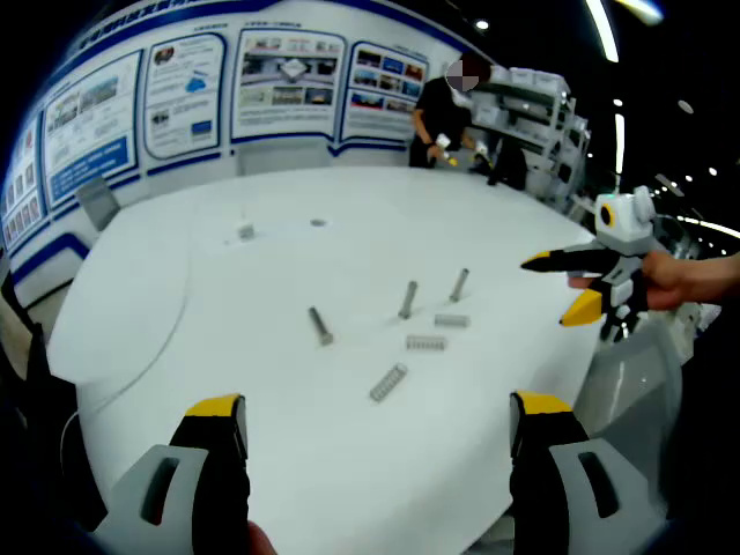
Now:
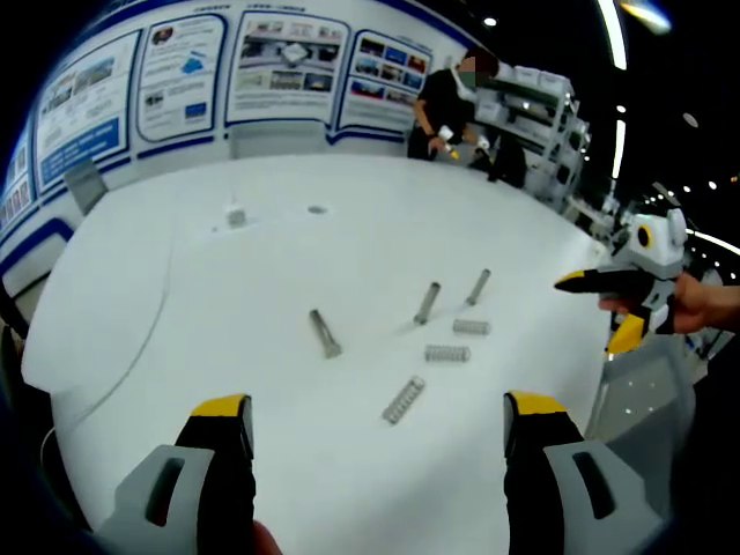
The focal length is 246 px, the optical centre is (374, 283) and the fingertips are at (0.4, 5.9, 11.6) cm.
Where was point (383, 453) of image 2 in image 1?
[368, 426]
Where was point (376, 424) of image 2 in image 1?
[362, 403]
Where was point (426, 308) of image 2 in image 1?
[407, 304]
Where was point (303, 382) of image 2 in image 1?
[301, 366]
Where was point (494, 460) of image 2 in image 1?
[469, 435]
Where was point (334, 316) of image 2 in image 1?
[328, 312]
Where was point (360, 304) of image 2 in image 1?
[351, 302]
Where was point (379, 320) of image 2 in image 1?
[368, 315]
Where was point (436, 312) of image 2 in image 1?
[419, 308]
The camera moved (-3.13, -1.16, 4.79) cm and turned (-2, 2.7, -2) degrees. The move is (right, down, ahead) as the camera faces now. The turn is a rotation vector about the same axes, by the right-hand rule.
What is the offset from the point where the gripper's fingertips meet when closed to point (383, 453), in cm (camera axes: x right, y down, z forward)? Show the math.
In image 1: (368, 426)
Lens distortion: too large to triangulate
Depth by eye ≈ 17.0 cm
Right of the camera ≈ 0.8 cm
Down from the camera ≈ 14.3 cm
From the fingertips = (right, down, depth) - fingertips = (0.8, 14.3, 17.0) - (0.4, 5.9, 11.6) = (0.4, 8.4, 5.4) cm
If I closed now, would that point be between the fingertips? no
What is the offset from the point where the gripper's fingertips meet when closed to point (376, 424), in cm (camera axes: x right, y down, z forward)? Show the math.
In image 1: (362, 403)
Lens distortion: too large to triangulate
Depth by eye ≈ 19.0 cm
Right of the camera ≈ 0.2 cm
Down from the camera ≈ 12.4 cm
From the fingertips = (right, down, depth) - fingertips = (0.2, 12.4, 19.0) - (0.4, 5.9, 11.6) = (-0.2, 6.5, 7.4) cm
If I closed now, would that point be between the fingertips? no
